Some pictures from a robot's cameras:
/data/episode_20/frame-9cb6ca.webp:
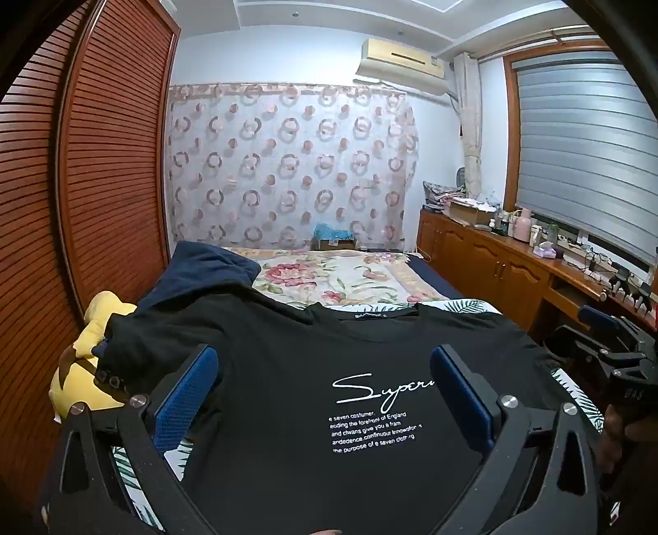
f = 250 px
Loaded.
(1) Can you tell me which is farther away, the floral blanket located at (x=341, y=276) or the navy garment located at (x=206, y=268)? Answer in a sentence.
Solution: The floral blanket, it's more distant.
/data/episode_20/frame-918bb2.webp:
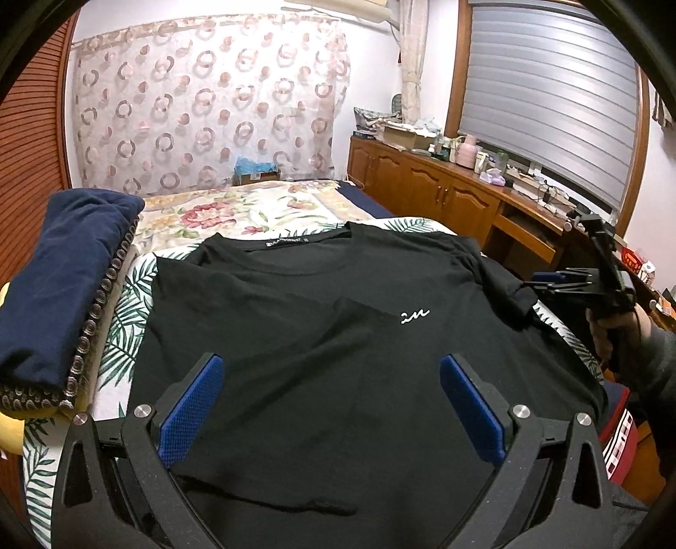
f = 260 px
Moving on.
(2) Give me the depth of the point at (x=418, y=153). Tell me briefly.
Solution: Around 5 feet.
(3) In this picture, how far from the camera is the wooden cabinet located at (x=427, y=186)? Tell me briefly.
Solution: Estimated at 5 feet.
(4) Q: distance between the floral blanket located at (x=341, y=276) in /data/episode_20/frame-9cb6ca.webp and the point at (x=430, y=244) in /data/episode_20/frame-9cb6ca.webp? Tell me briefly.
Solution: Just about 4 feet.
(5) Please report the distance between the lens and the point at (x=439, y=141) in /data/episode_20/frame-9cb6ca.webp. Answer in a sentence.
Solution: It's about 7 feet away.
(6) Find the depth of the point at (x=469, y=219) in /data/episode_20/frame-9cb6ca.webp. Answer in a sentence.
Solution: I'd estimate 6 feet.
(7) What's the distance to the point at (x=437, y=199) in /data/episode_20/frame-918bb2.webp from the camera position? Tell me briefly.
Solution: Roughly 5 feet from the viewpoint.
